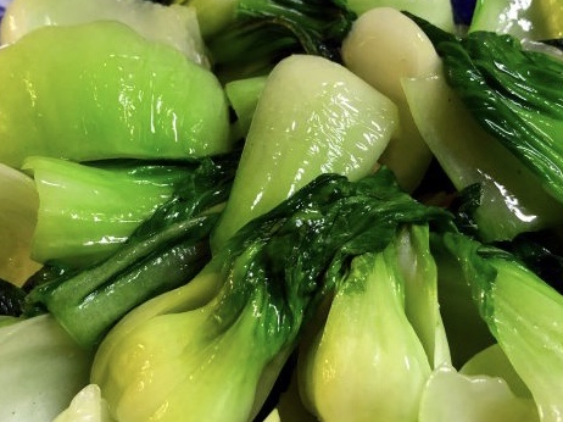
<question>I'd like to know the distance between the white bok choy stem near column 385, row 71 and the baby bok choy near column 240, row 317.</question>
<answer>9.4 centimeters.</answer>
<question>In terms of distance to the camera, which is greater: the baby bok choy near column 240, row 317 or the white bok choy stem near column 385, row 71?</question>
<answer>The white bok choy stem.</answer>
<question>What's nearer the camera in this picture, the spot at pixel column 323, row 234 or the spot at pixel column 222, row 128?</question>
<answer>The spot at pixel column 323, row 234.</answer>
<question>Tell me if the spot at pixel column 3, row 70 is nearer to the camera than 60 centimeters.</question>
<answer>Yes.</answer>
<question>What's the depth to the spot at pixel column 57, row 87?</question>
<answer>33.9 centimeters.</answer>
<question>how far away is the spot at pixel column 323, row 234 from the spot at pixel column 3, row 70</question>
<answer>10.8 centimeters.</answer>
